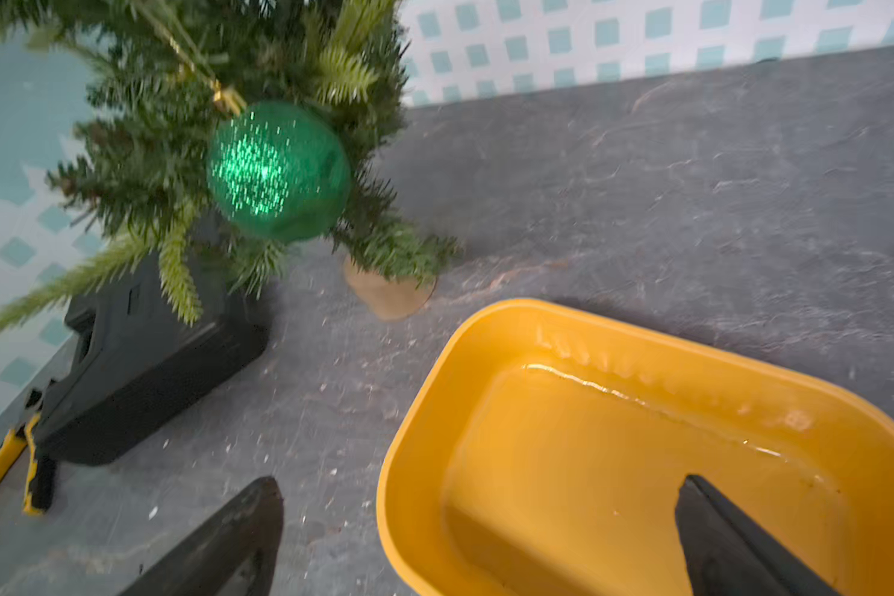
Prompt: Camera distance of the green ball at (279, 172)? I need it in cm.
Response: 16.8 cm

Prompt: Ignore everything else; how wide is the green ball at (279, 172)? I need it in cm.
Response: 5.9 cm

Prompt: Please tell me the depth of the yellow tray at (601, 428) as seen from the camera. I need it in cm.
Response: 27.4 cm

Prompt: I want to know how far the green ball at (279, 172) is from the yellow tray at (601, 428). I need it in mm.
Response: 239 mm

